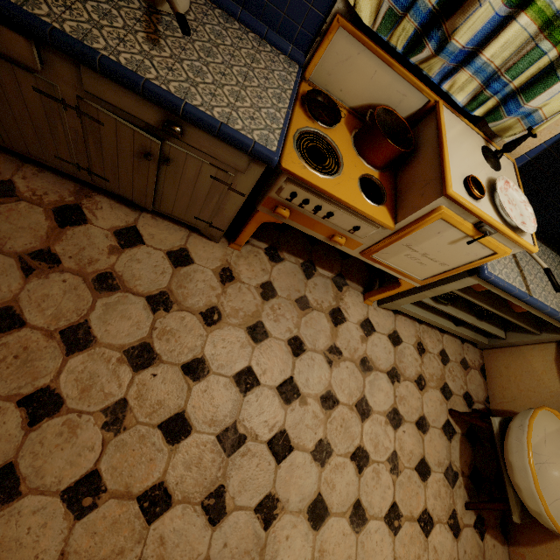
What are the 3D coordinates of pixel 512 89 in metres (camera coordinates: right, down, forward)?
(1.04, -0.85, 1.25)

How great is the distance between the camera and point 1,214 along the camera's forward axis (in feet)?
4.21

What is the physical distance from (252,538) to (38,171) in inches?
81.9

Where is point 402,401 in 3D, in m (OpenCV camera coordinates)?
(0.87, 0.87, 2.00)

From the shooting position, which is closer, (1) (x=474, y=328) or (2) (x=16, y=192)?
(2) (x=16, y=192)

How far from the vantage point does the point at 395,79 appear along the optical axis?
1.30 m

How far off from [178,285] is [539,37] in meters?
1.90

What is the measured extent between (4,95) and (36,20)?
0.43 m

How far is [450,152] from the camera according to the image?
3.98 feet

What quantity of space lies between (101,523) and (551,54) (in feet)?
8.52

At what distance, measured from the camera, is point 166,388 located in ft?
4.47

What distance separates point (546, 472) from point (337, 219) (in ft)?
7.33

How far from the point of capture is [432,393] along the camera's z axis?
2.17 meters

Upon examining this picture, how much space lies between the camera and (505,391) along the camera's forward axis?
7.78 ft

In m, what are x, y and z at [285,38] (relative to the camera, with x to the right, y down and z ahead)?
(0.03, -1.09, 1.26)

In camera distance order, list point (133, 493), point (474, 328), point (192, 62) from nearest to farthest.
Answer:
point (192, 62) < point (133, 493) < point (474, 328)

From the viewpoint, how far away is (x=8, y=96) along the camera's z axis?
105 centimetres

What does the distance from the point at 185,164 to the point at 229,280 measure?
2.34 feet

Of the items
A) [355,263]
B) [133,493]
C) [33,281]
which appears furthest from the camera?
[355,263]

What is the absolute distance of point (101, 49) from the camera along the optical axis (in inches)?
33.9

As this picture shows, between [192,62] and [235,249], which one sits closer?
[192,62]

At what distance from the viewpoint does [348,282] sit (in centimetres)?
214

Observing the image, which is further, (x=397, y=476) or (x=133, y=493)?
(x=397, y=476)
